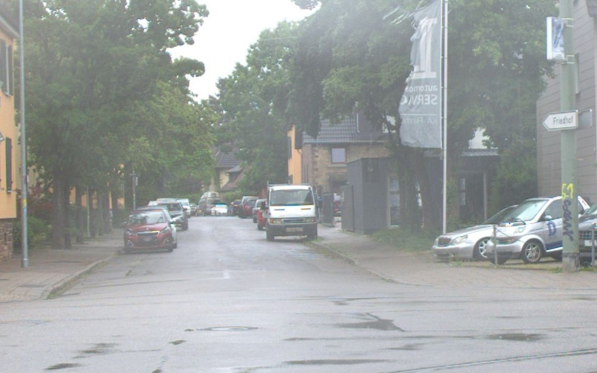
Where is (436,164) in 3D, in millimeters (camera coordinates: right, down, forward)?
(4482, -728, 60084)

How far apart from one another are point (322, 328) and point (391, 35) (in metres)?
31.3

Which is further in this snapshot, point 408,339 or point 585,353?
point 408,339

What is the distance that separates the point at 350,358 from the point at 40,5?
42.9m

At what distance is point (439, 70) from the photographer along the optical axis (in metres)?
49.0

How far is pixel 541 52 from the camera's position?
52.6 metres

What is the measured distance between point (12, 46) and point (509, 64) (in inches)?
539

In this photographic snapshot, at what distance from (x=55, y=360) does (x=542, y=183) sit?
5111 centimetres

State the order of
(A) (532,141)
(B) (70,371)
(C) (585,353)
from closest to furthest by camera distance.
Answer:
1. (B) (70,371)
2. (C) (585,353)
3. (A) (532,141)

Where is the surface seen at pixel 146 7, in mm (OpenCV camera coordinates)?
(-4912, -5767, 60325)

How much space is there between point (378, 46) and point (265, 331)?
36.0 m

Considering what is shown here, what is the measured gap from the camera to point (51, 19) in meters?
58.2

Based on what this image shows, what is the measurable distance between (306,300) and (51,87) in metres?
32.0

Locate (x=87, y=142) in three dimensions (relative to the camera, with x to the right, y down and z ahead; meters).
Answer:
(-6.77, -1.39, 59.77)

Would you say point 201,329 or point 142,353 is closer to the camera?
point 142,353

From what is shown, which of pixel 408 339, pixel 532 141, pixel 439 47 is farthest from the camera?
pixel 532 141

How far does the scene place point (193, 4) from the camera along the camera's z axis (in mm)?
59860

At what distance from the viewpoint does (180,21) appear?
5850cm

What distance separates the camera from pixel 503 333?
2039cm

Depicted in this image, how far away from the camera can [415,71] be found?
5164 cm

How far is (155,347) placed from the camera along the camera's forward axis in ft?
63.2

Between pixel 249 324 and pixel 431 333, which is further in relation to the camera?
pixel 249 324

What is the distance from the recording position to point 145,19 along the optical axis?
200ft
